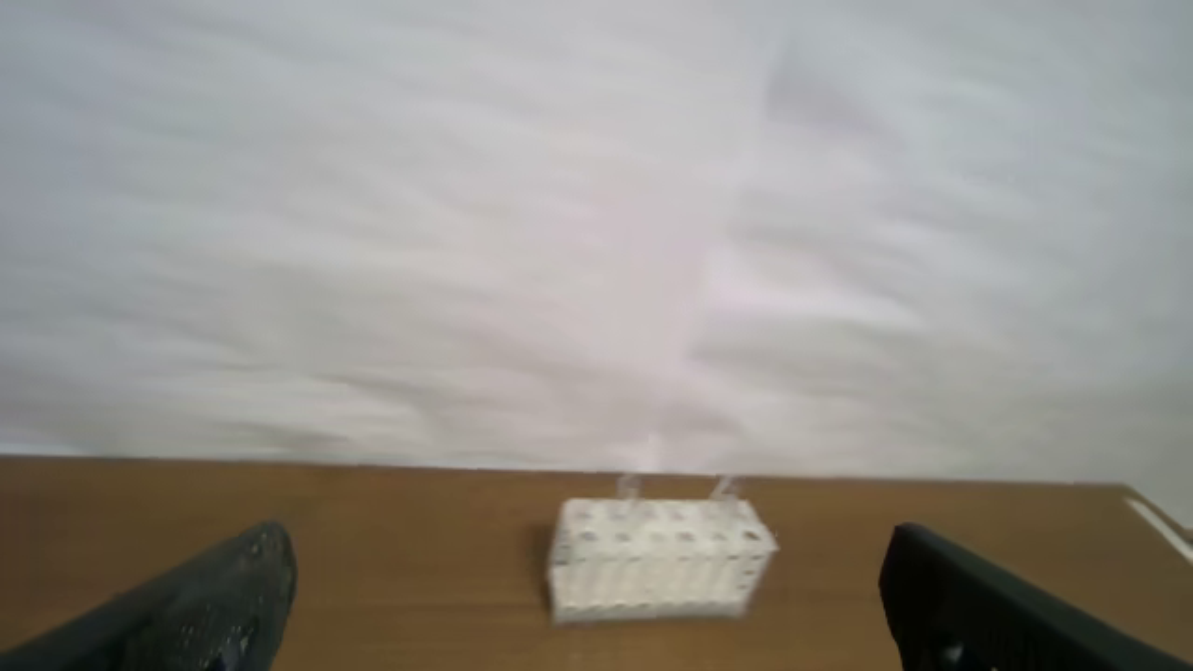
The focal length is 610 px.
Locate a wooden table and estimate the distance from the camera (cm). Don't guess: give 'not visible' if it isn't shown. (412, 541), 56 cm
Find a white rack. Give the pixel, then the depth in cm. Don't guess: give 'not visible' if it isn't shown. (660, 558), 49 cm
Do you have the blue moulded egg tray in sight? No
